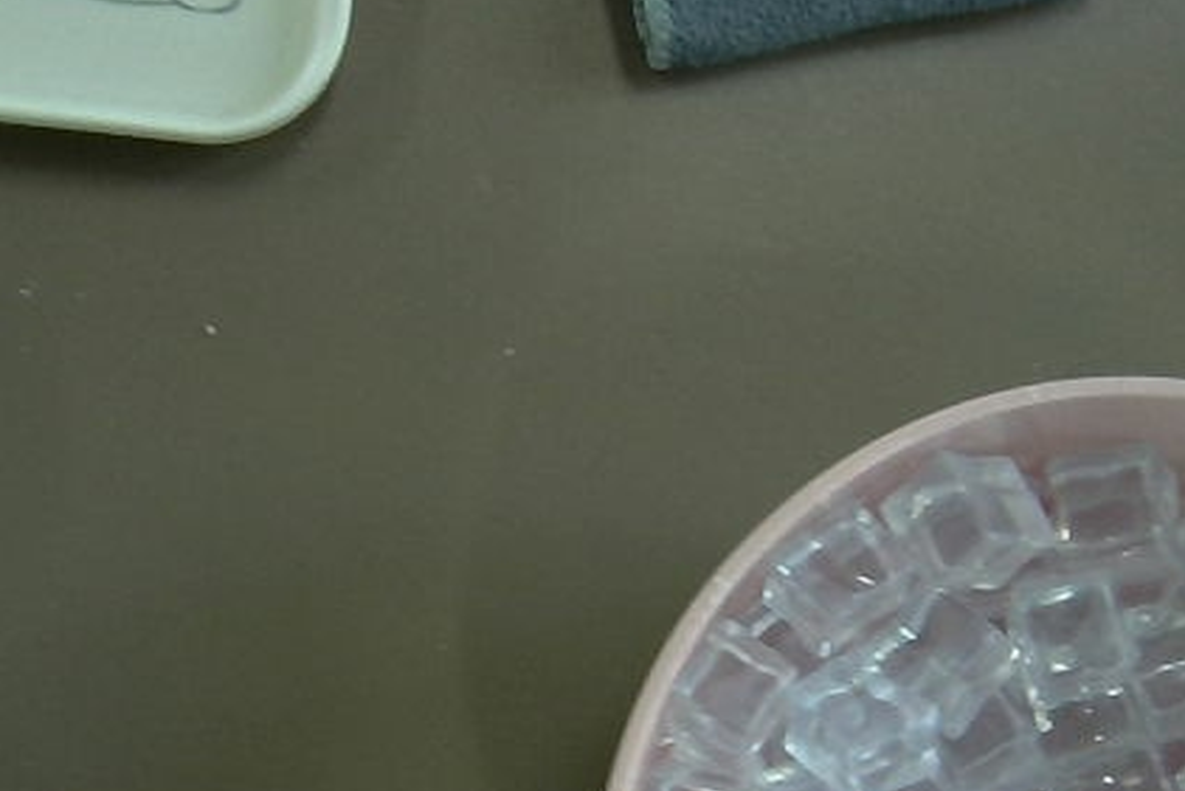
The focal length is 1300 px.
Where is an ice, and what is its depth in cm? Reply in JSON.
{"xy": [966, 513], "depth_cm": 25.3}
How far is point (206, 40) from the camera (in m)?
0.33
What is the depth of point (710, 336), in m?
0.33
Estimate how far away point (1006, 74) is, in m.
0.34
